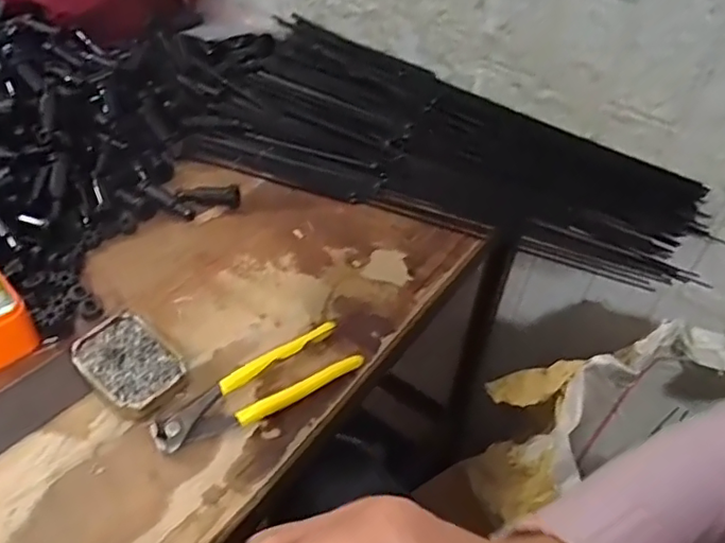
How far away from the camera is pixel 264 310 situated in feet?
1.749

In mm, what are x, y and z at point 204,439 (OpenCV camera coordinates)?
(-118, 125, 445)

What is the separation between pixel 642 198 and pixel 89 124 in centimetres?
57.8

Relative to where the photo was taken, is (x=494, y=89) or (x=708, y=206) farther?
(x=494, y=89)

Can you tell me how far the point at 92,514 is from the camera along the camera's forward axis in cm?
40.5

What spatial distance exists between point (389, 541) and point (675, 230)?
0.507 m

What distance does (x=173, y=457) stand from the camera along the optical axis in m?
0.432

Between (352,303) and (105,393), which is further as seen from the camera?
(352,303)

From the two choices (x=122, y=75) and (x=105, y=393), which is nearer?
(x=105, y=393)

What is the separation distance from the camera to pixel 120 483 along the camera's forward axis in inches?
16.58

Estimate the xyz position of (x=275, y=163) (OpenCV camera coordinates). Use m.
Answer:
(-0.097, -0.120, 0.668)

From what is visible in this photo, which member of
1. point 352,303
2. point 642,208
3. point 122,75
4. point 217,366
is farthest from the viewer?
point 122,75

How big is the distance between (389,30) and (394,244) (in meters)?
0.295

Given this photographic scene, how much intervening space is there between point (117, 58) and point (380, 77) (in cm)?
31.1

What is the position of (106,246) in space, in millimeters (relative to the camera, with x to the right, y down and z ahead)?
(-247, -24, 576)

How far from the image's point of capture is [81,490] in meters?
0.415

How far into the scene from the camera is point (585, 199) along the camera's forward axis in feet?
2.032

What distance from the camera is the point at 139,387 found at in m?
0.456

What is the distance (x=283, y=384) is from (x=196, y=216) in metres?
0.219

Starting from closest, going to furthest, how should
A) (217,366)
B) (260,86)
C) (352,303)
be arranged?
(217,366), (352,303), (260,86)

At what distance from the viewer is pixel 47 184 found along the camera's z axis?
1.876 feet

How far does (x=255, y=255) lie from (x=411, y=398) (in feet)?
1.942

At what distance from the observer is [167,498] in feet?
1.364
